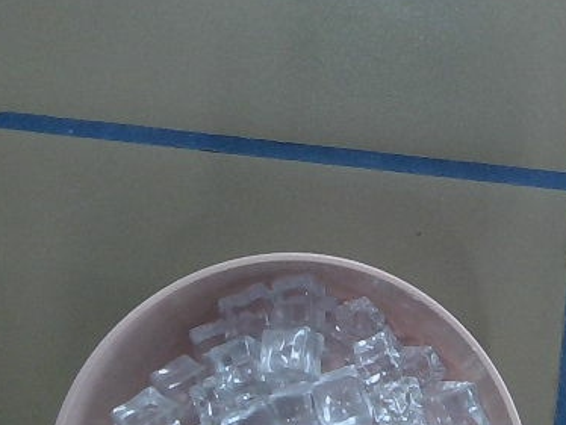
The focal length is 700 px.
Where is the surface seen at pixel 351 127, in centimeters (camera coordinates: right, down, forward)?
(3.9, -4.8, 39.6)

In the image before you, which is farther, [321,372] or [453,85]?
[453,85]

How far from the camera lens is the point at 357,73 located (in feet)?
1.308

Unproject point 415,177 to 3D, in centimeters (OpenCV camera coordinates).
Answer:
(7.4, -2.0, 39.0)

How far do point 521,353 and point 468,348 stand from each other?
103 millimetres

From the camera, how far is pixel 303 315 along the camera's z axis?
328 millimetres

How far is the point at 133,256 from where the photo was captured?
0.401 m

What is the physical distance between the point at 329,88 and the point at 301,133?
0.030 m

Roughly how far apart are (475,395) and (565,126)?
6.62 inches

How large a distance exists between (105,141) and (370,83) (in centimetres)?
15.3

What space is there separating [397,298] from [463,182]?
11.2 centimetres

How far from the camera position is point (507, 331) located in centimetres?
37.6

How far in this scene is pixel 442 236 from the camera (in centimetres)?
38.5

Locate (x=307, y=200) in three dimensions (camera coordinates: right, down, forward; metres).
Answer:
(0.014, -0.007, 0.394)

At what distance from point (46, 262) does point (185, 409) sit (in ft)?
0.409

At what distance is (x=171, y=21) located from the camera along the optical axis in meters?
0.412

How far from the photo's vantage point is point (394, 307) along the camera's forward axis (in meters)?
0.318

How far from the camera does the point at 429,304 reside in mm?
286

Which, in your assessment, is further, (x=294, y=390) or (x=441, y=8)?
(x=441, y=8)

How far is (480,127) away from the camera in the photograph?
1.276ft

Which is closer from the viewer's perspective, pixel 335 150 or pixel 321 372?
pixel 321 372
